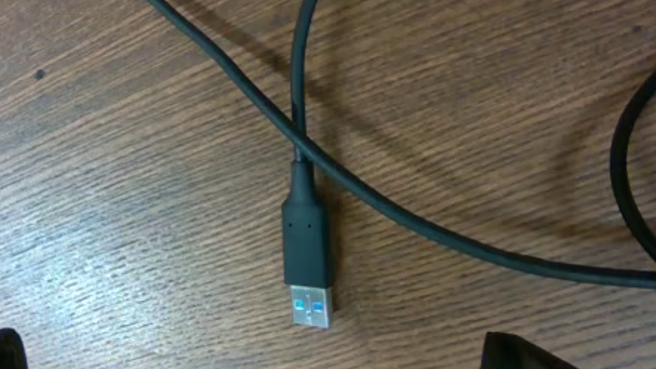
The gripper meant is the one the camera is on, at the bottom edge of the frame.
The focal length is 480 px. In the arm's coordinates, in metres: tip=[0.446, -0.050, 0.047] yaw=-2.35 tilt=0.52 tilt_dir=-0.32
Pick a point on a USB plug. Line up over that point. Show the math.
USB plug: at (305, 233)
Going straight down, the gripper lands at: (301, 302)
Offset right in the picture ~ 0.002 m
Offset up in the picture ~ 0.021 m
Picture right, in the arm's axes = (cos(yaw), sin(yaw)) = (cos(-2.35), sin(-2.35)) = (-0.703, -0.711)
Picture up, in the arm's axes = (-sin(yaw), cos(yaw)) = (0.711, -0.703)
Move = offset right * picture right + offset up * picture up = 0.002 * (-0.703, -0.711) + 0.021 * (0.711, -0.703) = (0.014, -0.016) m
Target = tip + move = (0.446, -0.050) + (0.014, -0.016) = (0.460, -0.066) m
Distance to move = sqrt(0.014**2 + (-0.016)**2) = 0.021 m
Lined up before moving (within 0.02 m)? 0.021 >= 0.02, so no
